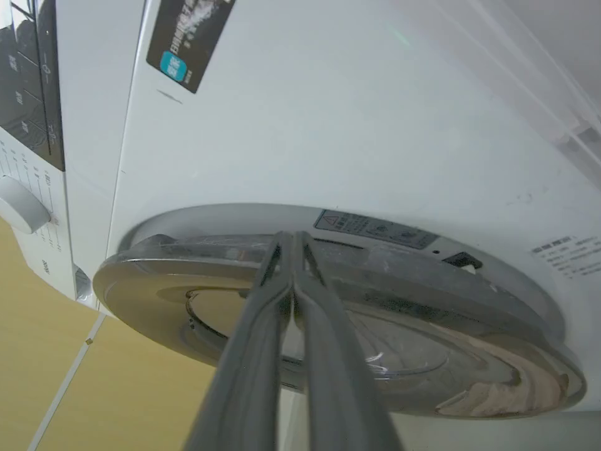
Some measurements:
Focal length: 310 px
* **camera range to the surface at column 559, row 359:** 18.8 centimetres.
* **the surface at column 301, row 55/the surface at column 61, row 202 closer to camera:** The surface at column 301, row 55.
* **the white round dial at column 17, row 203 depth from viewpoint:** 28.3 centimetres.
* **the surface at column 559, row 359 ↔ the white round dial at column 17, row 203 distance:** 45.9 centimetres.
